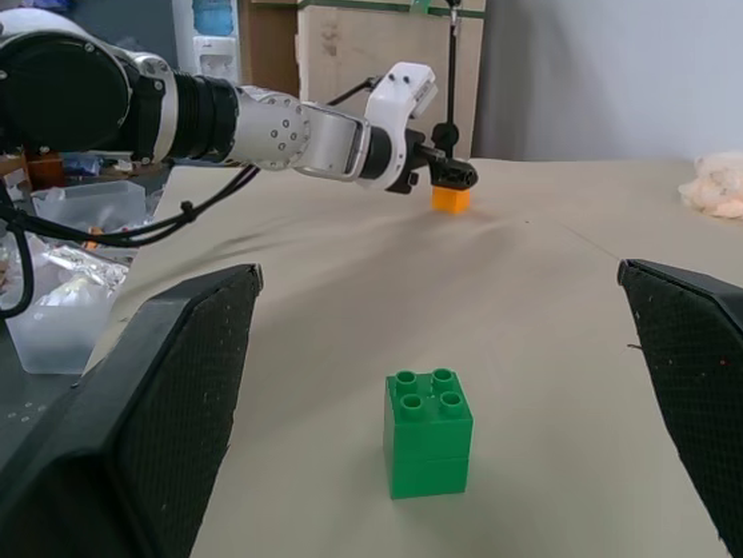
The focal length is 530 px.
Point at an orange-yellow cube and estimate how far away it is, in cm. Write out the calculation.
Position in the image: (448, 200)
Edges: (433, 199), (469, 204)
Apparent span = √((469 − 433)² + (204 − 199)²) = 36 px
Physical span ≈ 4.1 cm
Distance = focal length × physical span ÷ apparent span = 530 × 4.1 ÷ 36 = 60.4 cm
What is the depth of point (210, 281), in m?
0.087
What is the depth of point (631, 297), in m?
0.103
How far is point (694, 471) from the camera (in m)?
0.078
